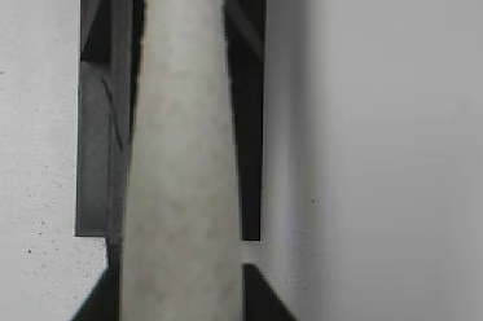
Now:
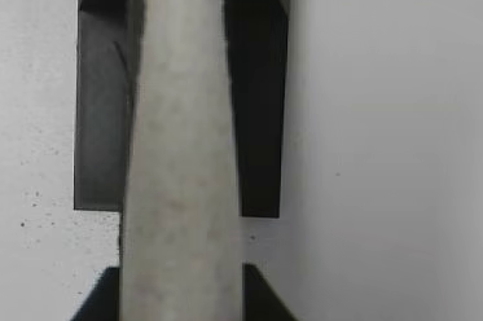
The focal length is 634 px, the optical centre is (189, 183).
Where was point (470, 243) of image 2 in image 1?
[436, 262]
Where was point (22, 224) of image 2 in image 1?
[29, 251]
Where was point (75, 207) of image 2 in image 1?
[77, 234]
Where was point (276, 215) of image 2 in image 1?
[258, 238]
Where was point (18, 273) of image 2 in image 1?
[25, 296]
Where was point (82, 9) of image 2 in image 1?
[82, 59]
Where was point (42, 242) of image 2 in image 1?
[46, 267]
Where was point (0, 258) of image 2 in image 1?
[9, 282]
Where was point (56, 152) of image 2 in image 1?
[59, 185]
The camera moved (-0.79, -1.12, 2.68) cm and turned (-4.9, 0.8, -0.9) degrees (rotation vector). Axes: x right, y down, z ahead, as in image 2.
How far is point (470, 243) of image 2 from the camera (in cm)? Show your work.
In image 1: (436, 262)
Lens distortion: small
Corrected for the turn = (436, 262) rotated by (4.9, -0.8, 0.9) degrees = (423, 211)
Parallax in x = 423 - 470 = -47 px
Pixels from centre = 423 - 189 = 234 px
Depth = (focal length · move right - pixels from centre · move ahead) / parallax = (634 · (-0.79) - 234 · 2.68) / (-47) = (-500.86 - 627.12) / (-47) = -1127.98 / (-47) = 24.0 cm
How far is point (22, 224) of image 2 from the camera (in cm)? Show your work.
In image 1: (29, 251)
Lens distortion: small
Corrected for the turn = (29, 251) rotated by (4.9, -0.8, 0.9) degrees = (20, 194)
Parallax in y = 194 - 224 = -30 px
Pixels from centre = 194 - 183 = 11 px
Depth = (focal length · move down - pixels from centre · move ahead) / parallax = (634 · (-1.12) - 11 · 2.68) / (-30) = (-710.08 - 29.48) / (-30) = -739.56 / (-30) = 24.7 cm
